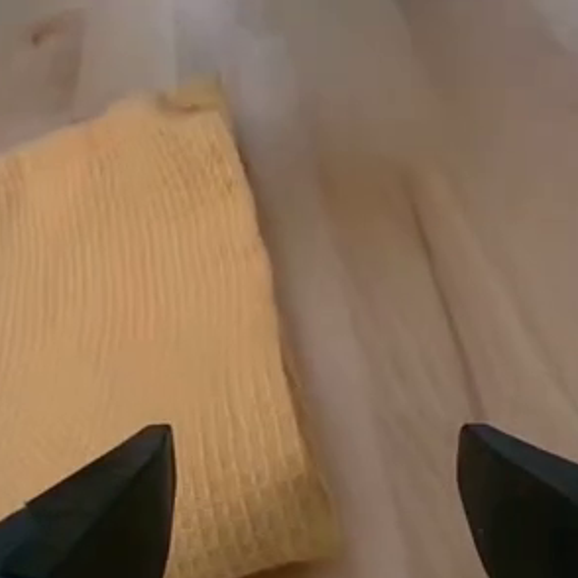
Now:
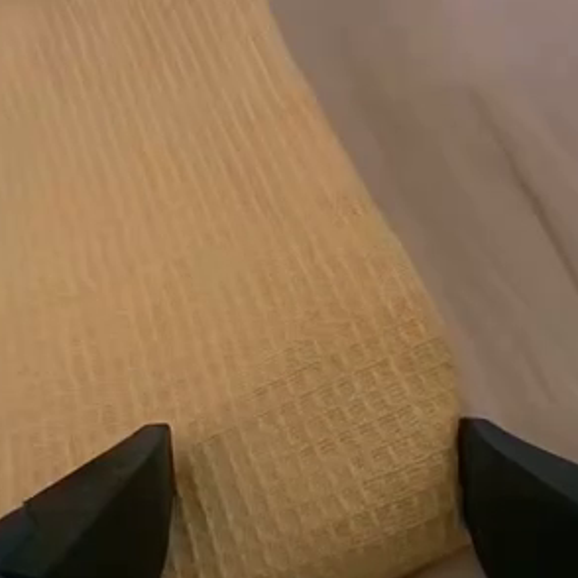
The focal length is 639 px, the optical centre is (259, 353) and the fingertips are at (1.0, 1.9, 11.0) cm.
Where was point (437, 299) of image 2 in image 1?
[343, 333]
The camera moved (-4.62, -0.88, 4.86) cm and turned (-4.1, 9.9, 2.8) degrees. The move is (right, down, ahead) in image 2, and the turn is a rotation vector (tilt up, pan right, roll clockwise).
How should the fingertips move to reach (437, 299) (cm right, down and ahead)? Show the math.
In image 1: (343, 333)
Lens distortion: small
With the camera's turn undone = (343, 333) rotated by (4.1, -9.9, -2.8) degrees = (230, 286)
Disparity in x = 230 − 437 = -207 px
Pixels from centre = 230 − 259 = -29 px
Depth = (focal length × move right − pixels from centre × move ahead) / disparity = (639 × (-4.62) − (-29) × 4.86) / (-207) = (-2952.18 − (-140.94)) / (-207) = -2811.24 / (-207) = 13.6 cm
Right of the camera = (x − centre x) × depth / focal length = (437 − 259) × 13.6 / 639 = 3.8 cm
Down from the camera = (y − centre y) × depth / focal length = (299 − 353) × 13.6 / 639 = -1.1 cm
Offset = (right, down, depth) − fingertips = (3.8, -1.1, 13.6) − (1.0, 1.9, 11.0) = (2.8, -3.0, 2.6) cm
Is that point where the fingertips would close? no
